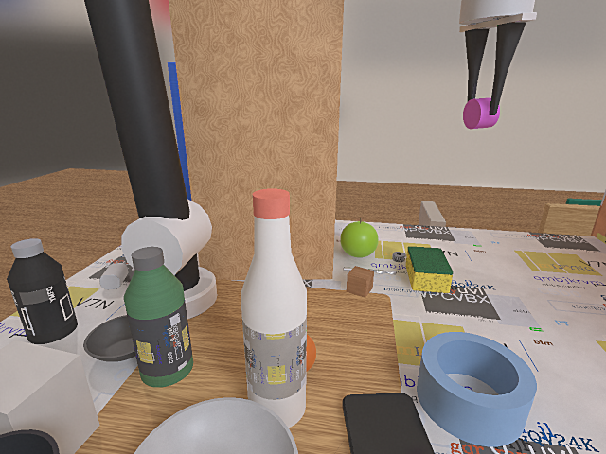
- What's the depth of the spot at pixel (156,237) in this frame, in centimeters? Answer in JSON.
- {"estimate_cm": 45.6}
- How much distance separates the camera from the spot at pixel (319,107), in centimeters? Answer in JSON.
- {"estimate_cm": 51.0}
- Compute the depth of the cylinder at (479,113) in camera coordinates. Give it in centimeters. Answer in JSON.
- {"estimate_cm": 36.9}
- Which is nearer to us in this shot, the charger at (114,276) or the bottle at (158,320)? Answer in JSON.
- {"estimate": "bottle"}
- From where the camera is, is the spot at pixel (312,36) the more distant one compared to the spot at pixel (294,432)? Answer in JSON.
- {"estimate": true}
